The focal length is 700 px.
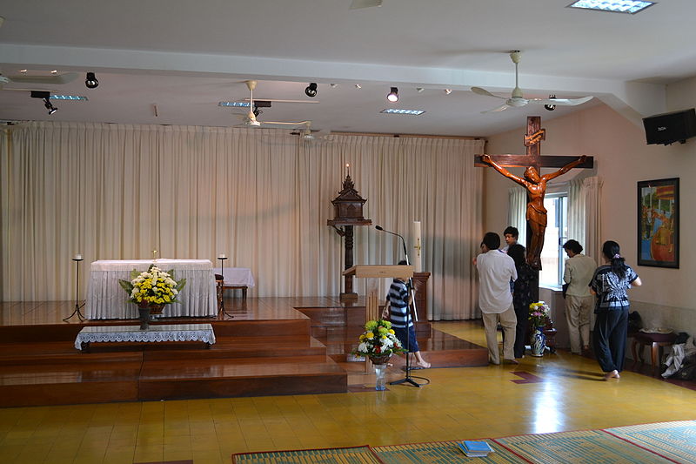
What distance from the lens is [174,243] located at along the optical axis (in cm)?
1212

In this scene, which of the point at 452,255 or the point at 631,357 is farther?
the point at 452,255

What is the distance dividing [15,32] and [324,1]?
2941 mm

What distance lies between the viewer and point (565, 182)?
10.7m

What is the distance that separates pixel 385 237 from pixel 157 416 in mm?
7334

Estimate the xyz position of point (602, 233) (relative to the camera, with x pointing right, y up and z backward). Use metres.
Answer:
(3.59, -0.02, -9.83)

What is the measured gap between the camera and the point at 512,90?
25.3 ft

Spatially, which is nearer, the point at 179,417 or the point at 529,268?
the point at 179,417

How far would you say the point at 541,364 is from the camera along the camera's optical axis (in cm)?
904

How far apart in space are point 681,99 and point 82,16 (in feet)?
22.1

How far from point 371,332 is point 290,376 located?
988 mm

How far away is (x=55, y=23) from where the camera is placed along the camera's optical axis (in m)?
6.10

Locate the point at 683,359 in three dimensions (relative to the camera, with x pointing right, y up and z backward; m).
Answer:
(3.90, -1.49, -8.09)

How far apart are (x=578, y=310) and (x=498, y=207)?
376 centimetres

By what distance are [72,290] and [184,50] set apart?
20.7 feet

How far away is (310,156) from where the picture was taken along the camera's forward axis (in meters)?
12.8

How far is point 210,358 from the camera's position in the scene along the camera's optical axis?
8125 mm

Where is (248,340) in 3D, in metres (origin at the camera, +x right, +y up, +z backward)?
(-1.25, -1.36, -8.73)

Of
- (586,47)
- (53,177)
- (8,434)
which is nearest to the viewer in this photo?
(8,434)

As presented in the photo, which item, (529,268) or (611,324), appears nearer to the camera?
(611,324)

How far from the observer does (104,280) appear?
9.01 m

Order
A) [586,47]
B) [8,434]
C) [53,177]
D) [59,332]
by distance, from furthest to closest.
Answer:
[53,177], [59,332], [586,47], [8,434]

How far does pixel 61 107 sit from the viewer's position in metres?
10.5
